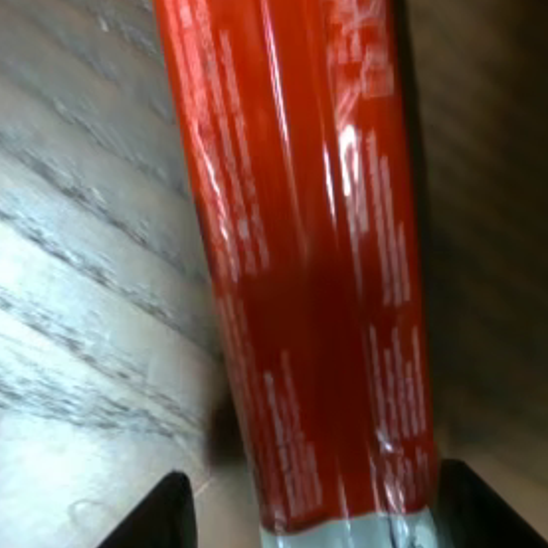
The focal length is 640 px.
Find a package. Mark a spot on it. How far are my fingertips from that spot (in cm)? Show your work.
Where the fingertips would meet: at (299, 523), depth ≈ 9.5 cm
Package: at (274, 0), depth ≈ 7.8 cm
Forward = object depth - fingertip depth = 7.8 - 9.5 = -1.7 cm
Right of the fingertips ≈ -0.3 cm
Down from the fingertips ≈ -7.0 cm
Total distance = sqrt(forward^2 + right^2 + down^2) = sqrt((-1.7)^2 + (-0.3)^2 + (-7.0)^2) = 7.2 cm
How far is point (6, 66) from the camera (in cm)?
8.5
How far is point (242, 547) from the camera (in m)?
0.110
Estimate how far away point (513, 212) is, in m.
0.095
